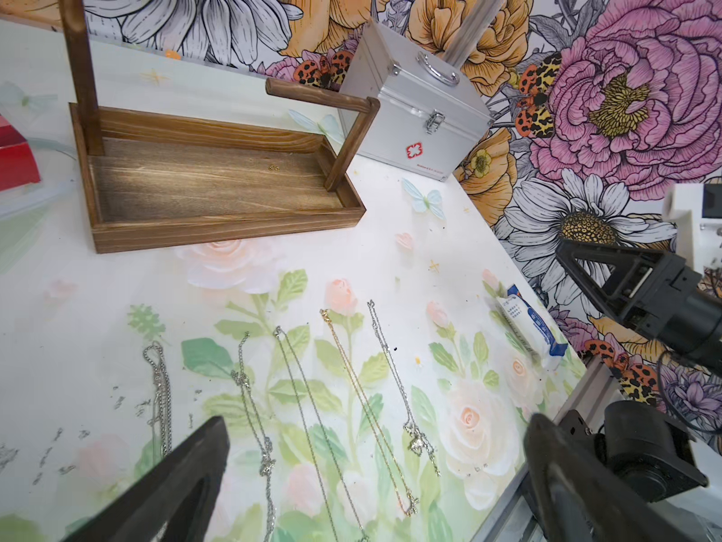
Input: Which is further into the scene, the desk at pixel column 425, row 262 or the surface at column 120, row 365?
Output: Probably the desk at pixel column 425, row 262.
Input: How much extra distance from the camera does the surface at column 585, row 331 have compared with the surface at column 254, row 321?
Output: My estimate is 12.1 inches.
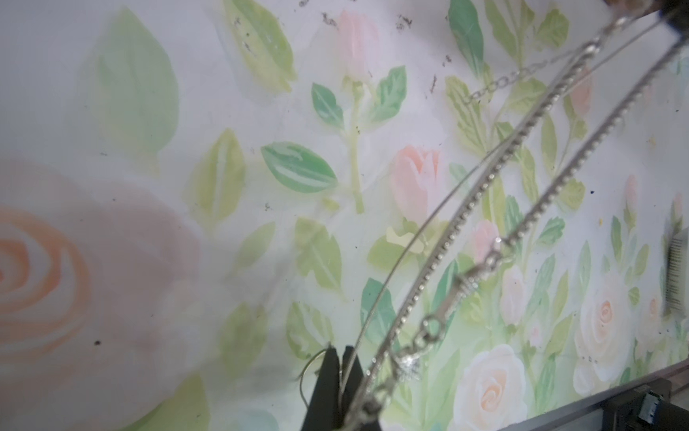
Input: Which is further into the scene, the surface at column 340, row 49 or the surface at column 471, row 76?
Output: Probably the surface at column 471, row 76.
Input: How much extra distance from the camera does the surface at column 583, row 6 have compared with the surface at column 51, row 283?
Output: My estimate is 6.5 inches.
